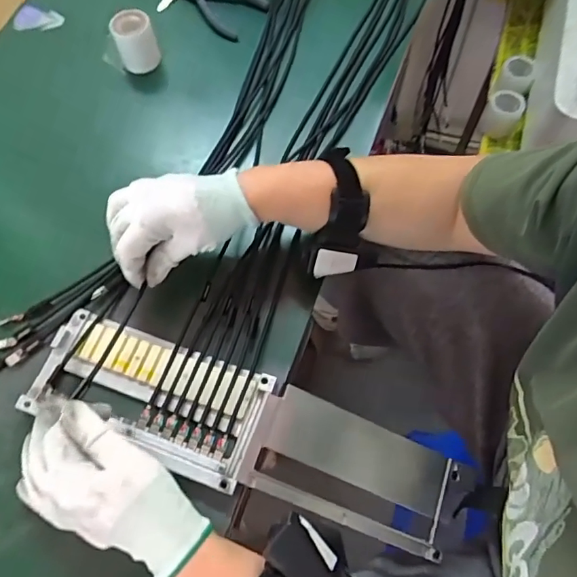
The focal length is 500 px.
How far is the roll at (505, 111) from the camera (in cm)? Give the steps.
Endpoints: (512, 91), (492, 138)
Real size ≈ 8.0 cm
Size in pixels = sqrt((512 - 492)^2 + (138 - 91)^2) = 51 px
Depth = focal length * real size / size in pixels = 500 * 8.0 / 51 = 78.4 cm
